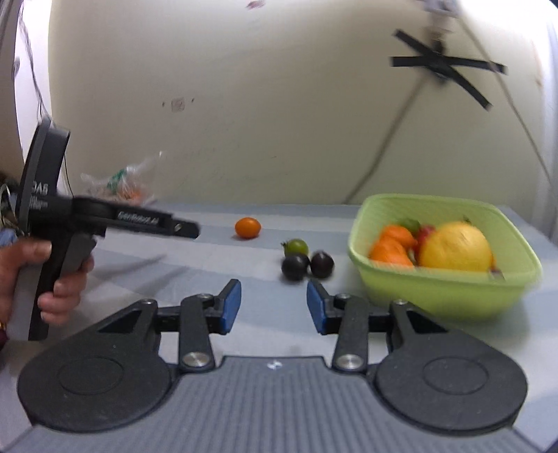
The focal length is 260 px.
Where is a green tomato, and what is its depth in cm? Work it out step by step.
Location: (296, 246)
Edge pixels: (283, 247), (308, 247)
Span in pixels = 308 - 283 = 25 px
Actual span ≈ 2.6 cm
Depth = focal length × actual span / span in pixels = 260 × 2.6 / 25 = 27.0 cm
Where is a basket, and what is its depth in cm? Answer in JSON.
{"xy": [435, 289], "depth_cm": 14.5}
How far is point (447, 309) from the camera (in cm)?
15.3
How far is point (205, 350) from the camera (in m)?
0.060
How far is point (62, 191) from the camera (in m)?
0.655
